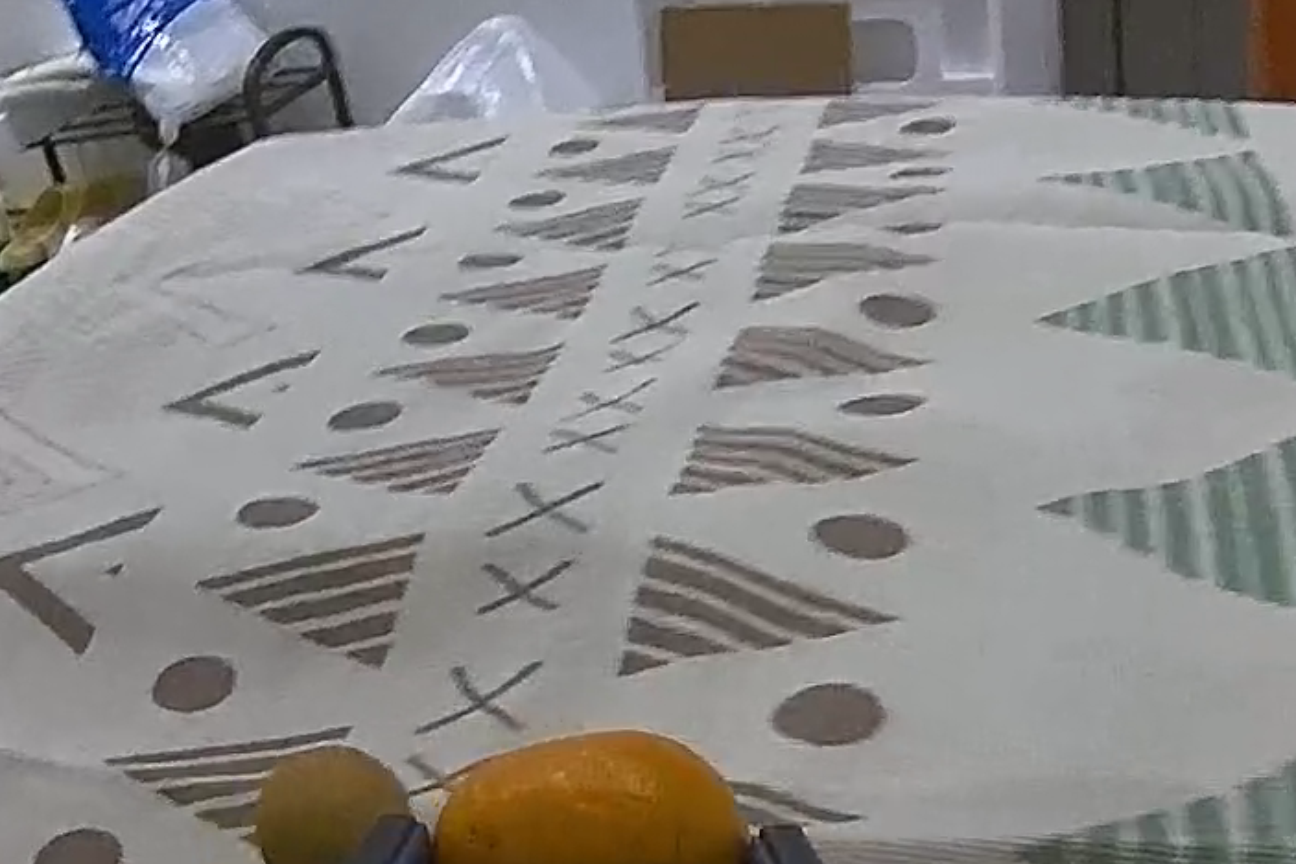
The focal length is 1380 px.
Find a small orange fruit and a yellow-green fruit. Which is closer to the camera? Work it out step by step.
Small orange fruit: pixel (592, 853), depth ≈ 12.8 cm
Yellow-green fruit: pixel (327, 796), depth ≈ 20.6 cm
Depths: 12.8 < 20.6
Closer to the camera: small orange fruit
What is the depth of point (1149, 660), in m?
0.22
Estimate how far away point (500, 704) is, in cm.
24.7
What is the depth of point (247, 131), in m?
1.87
